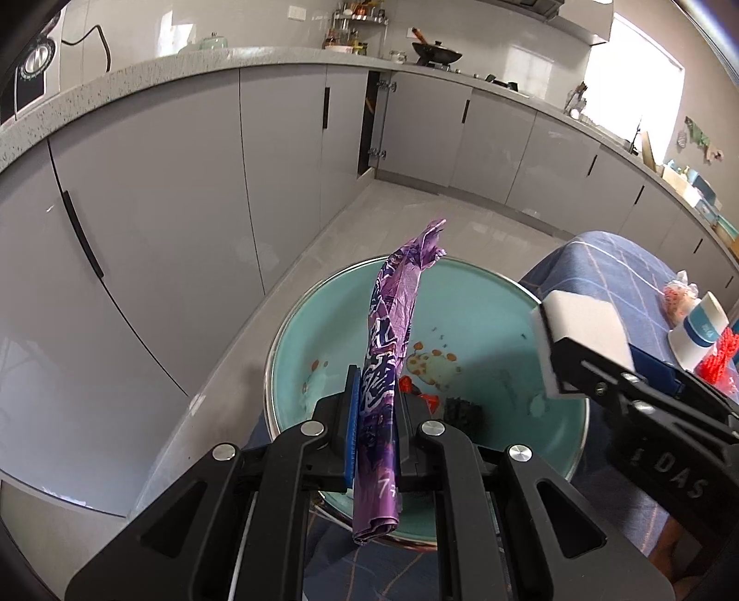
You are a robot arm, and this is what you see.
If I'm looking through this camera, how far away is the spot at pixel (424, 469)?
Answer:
Maybe 2.6 in.
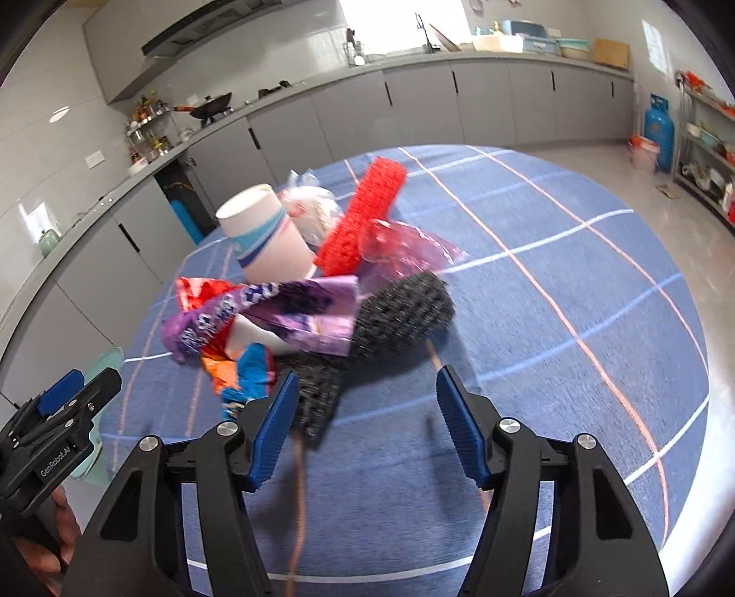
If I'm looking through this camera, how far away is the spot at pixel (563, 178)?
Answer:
Maybe 9.6 in.
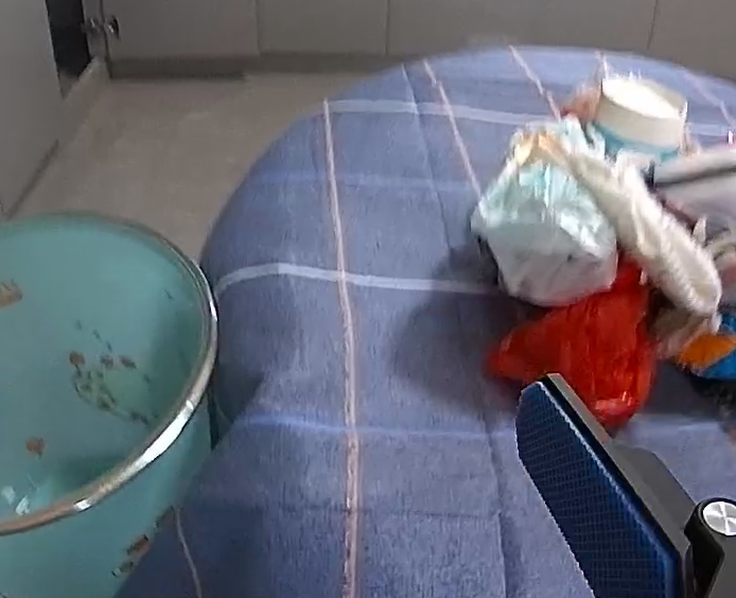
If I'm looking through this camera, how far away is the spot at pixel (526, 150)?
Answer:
Maybe 11.6 in.
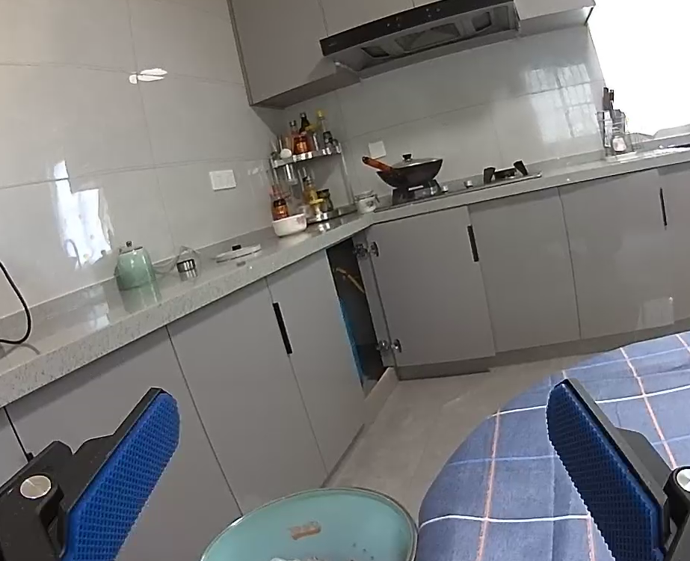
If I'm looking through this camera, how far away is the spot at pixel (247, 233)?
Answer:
Maybe 83.5 in.
